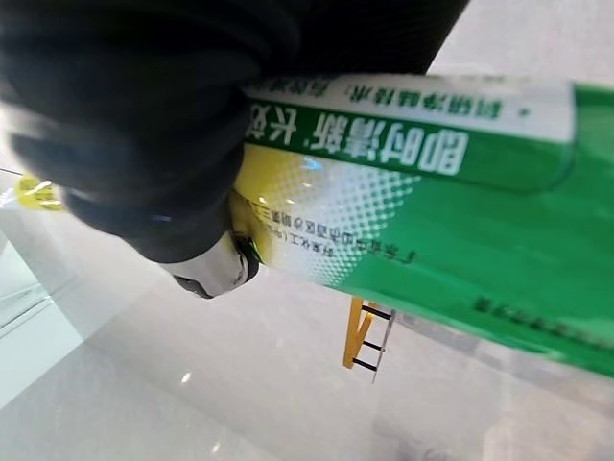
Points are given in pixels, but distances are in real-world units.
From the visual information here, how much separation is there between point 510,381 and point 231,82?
0.609 m

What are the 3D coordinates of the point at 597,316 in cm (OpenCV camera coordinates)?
(5.5, 1.3, 5.4)

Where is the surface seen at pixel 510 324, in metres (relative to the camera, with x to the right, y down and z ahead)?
(0.046, 0.017, 0.064)

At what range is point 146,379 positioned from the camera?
1.135m

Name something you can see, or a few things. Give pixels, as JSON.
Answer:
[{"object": "tube", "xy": [413, 221]}]

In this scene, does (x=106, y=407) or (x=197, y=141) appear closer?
(x=197, y=141)

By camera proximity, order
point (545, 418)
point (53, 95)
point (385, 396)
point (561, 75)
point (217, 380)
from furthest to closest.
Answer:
1. point (217, 380)
2. point (385, 396)
3. point (545, 418)
4. point (561, 75)
5. point (53, 95)

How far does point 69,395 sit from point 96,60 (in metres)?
1.386

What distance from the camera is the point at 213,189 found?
70mm

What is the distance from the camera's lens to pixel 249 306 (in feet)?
2.359

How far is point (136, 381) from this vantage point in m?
1.119

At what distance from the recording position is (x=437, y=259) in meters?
0.064

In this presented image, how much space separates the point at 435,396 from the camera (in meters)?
0.591

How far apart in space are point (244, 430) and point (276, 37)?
3.837 feet

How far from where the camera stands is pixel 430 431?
650 mm

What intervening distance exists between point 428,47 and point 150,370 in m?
1.237

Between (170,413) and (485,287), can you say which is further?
(170,413)

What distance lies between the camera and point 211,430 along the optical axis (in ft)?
3.367
